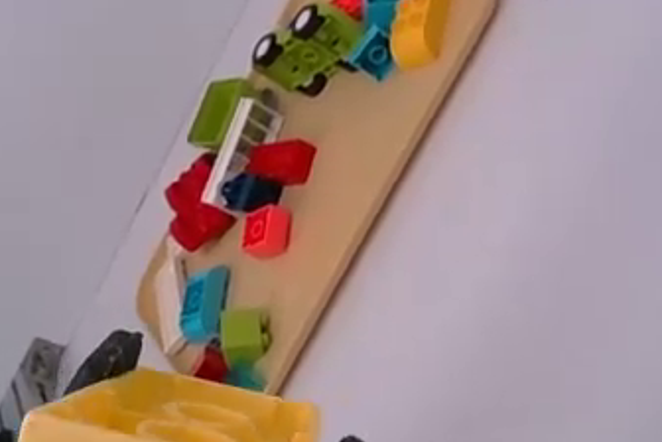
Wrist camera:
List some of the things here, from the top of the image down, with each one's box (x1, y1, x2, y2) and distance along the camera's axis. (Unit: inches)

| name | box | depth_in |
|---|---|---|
| green toy car | [252, 2, 361, 97] | 23.4 |
| blue toy block | [347, 26, 394, 81] | 22.3 |
| green toy block | [187, 77, 256, 150] | 27.2 |
| red toy block | [246, 140, 317, 185] | 23.8 |
| red toy block | [164, 154, 215, 213] | 27.9 |
| blue toy block | [221, 174, 284, 213] | 24.6 |
| red toy block | [169, 203, 234, 253] | 26.7 |
| red toy block | [242, 205, 292, 258] | 23.3 |
| blue toy block | [179, 266, 231, 343] | 24.8 |
| green toy block | [219, 308, 272, 367] | 22.3 |
| red toy block | [193, 345, 229, 383] | 23.0 |
| blue toy block | [225, 361, 266, 393] | 22.2 |

